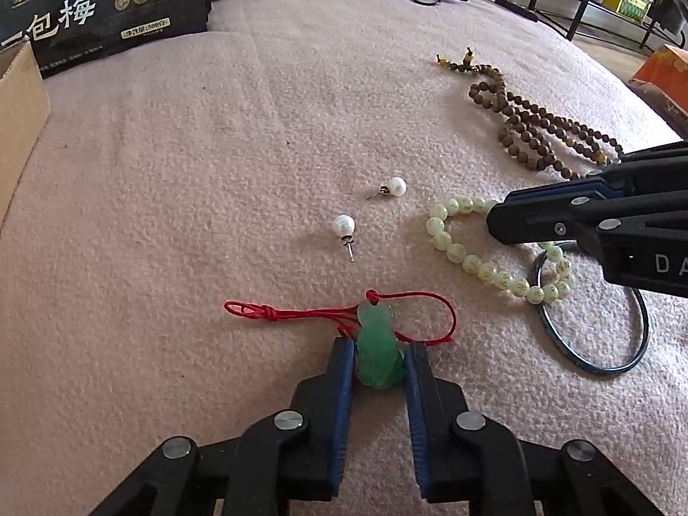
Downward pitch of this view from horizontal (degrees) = 57°
